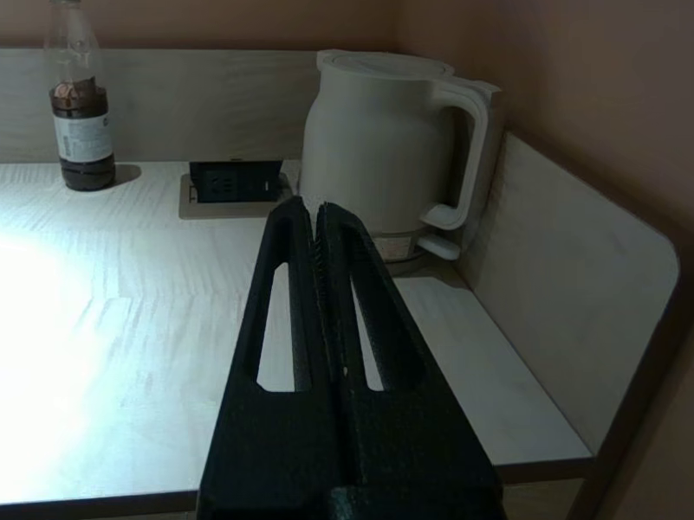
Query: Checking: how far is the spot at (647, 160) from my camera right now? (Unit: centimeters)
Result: 35.9 centimetres.
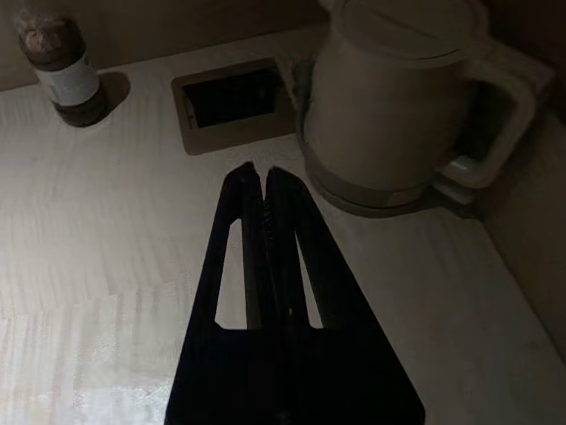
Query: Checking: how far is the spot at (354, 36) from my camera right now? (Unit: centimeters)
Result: 36.5 centimetres.
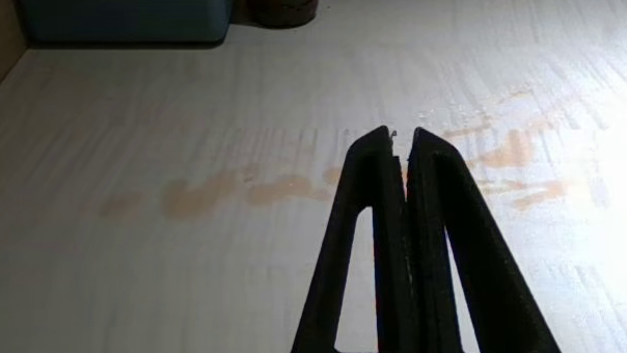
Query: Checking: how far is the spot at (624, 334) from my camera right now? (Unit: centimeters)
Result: 32.5 centimetres.
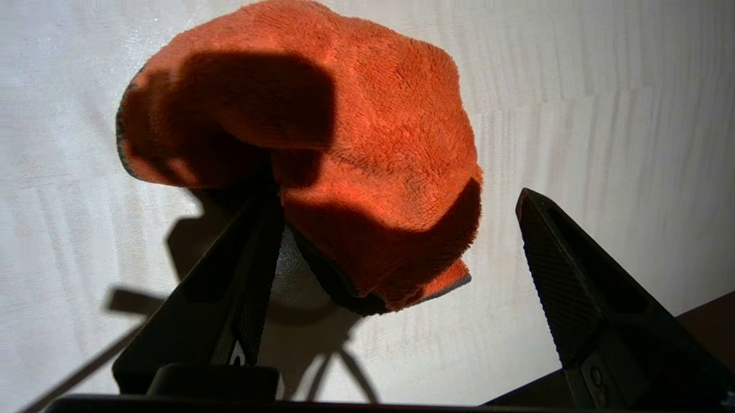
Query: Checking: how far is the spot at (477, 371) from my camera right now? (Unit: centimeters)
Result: 26.4 centimetres.
